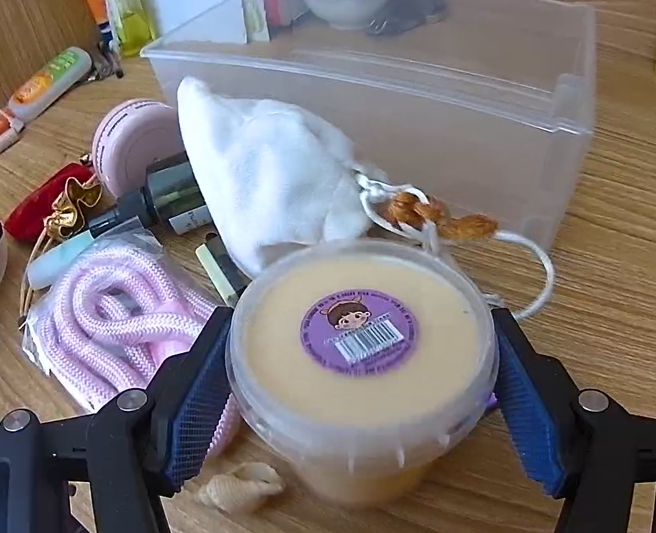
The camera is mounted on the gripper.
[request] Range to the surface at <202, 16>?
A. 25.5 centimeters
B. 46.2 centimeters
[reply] A.
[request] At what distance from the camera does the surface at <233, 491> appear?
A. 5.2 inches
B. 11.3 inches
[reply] A.
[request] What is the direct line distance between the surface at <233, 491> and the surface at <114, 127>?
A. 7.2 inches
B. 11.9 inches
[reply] A.
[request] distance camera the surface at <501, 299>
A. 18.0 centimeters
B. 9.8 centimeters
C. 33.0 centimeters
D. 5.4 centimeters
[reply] A.
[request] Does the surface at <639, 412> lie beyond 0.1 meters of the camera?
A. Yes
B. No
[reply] A.
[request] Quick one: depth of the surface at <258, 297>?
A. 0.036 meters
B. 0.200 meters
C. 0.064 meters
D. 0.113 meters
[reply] D.
